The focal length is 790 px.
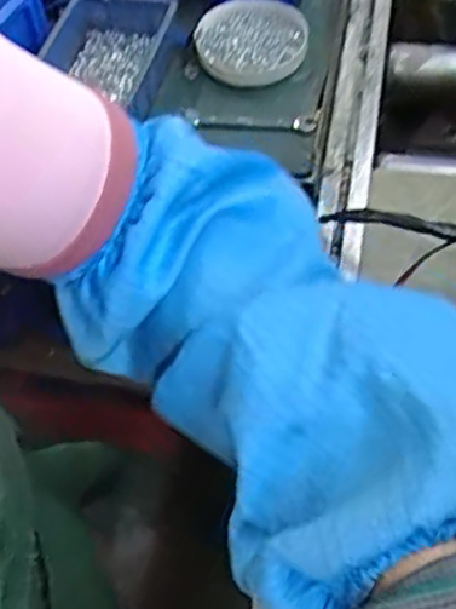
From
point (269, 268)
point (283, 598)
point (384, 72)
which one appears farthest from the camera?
point (384, 72)

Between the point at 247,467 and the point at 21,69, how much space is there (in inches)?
6.44

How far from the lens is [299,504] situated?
0.28 meters

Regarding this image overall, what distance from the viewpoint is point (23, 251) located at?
28.9 cm

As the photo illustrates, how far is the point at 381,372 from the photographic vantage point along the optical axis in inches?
10.08

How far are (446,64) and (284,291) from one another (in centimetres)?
57.8

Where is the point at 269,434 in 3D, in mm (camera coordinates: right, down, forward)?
(14, 43, 270)

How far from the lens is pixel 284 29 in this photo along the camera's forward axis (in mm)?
728

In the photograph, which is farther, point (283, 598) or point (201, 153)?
point (201, 153)

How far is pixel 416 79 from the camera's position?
800mm

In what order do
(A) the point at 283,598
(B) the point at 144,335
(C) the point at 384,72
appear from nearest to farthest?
1. (A) the point at 283,598
2. (B) the point at 144,335
3. (C) the point at 384,72

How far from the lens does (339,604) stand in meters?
0.28

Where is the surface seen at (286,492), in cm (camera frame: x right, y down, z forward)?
(2.0, 6.3, 27.4)

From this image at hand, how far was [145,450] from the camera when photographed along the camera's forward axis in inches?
45.31

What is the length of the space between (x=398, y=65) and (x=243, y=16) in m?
0.17

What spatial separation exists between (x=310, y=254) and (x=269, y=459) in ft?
0.27

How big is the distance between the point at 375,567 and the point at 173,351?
0.12 metres

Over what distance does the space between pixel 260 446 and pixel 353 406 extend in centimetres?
3.5

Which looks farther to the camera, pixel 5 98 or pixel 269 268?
pixel 269 268

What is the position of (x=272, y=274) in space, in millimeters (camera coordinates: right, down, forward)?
(17, -12, 301)

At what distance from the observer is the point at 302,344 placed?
273 mm

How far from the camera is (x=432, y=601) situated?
23.1 centimetres

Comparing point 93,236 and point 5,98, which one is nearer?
point 5,98
